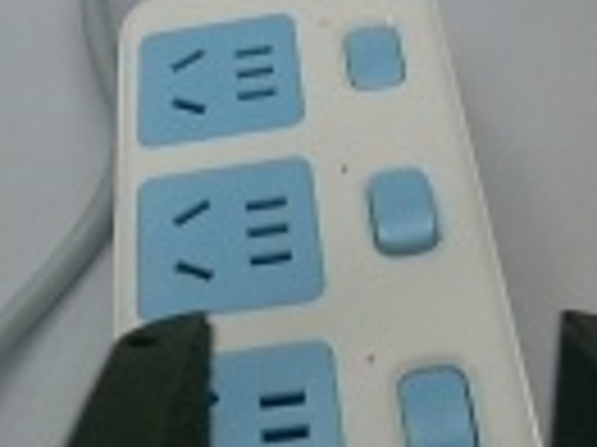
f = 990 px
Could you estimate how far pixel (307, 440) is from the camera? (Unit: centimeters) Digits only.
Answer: 16.1
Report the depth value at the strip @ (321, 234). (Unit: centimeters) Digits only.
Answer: 18.5
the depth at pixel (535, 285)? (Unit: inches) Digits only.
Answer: 8.1
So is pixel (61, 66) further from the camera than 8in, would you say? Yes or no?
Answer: Yes
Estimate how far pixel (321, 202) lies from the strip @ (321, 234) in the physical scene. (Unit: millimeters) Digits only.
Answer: 8
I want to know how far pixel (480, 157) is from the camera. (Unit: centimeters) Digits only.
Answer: 23.0
